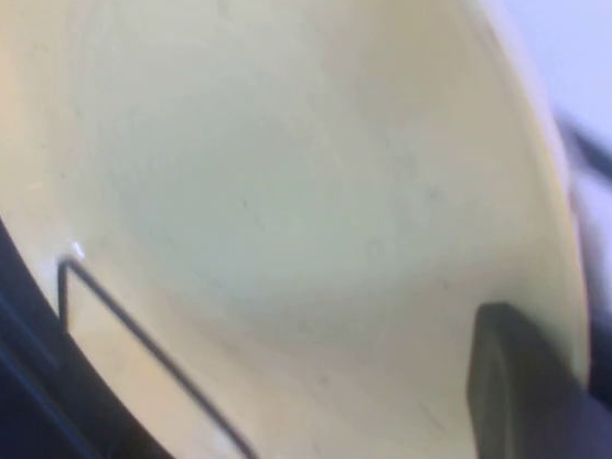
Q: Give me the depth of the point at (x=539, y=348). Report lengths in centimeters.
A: 9.7
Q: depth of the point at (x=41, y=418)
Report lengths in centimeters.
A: 24.4
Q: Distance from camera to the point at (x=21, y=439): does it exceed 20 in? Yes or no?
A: no
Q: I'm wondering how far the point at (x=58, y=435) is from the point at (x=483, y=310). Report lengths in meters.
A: 0.183
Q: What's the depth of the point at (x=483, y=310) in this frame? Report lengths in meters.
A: 0.120
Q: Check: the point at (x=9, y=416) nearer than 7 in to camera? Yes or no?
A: no
